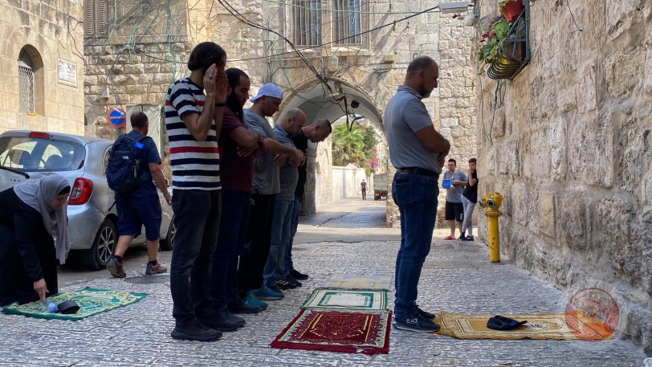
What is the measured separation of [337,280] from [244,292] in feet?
5.20

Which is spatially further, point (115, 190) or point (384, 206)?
point (384, 206)

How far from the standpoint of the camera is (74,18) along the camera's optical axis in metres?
13.0

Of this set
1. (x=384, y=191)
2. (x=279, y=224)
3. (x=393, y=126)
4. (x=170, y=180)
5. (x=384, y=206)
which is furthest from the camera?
(x=384, y=191)

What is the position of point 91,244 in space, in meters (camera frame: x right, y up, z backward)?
(-2.65, -0.69, -6.95)

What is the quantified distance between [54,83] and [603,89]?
11.2 meters

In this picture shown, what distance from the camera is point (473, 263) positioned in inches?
303

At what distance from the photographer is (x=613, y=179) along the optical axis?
4016 mm

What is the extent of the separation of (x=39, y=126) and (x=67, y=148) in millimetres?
5515

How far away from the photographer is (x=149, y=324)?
4.21 metres

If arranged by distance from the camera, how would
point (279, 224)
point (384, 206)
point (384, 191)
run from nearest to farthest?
point (279, 224) → point (384, 206) → point (384, 191)

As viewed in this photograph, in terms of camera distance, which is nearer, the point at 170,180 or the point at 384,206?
the point at 170,180

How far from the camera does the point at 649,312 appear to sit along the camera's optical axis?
339 centimetres

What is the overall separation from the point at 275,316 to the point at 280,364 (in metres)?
1.23

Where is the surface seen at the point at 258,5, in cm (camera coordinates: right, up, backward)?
(-175, 465, -1605)

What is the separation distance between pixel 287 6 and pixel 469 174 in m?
7.57

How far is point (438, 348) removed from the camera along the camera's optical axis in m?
3.61

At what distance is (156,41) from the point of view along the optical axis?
1594 cm

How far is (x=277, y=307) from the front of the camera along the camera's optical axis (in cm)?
480

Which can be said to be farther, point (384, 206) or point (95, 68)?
point (384, 206)

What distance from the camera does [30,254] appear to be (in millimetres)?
4645

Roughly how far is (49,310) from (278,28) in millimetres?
12658

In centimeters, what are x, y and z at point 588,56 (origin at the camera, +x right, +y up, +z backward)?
(195, 94, -457)
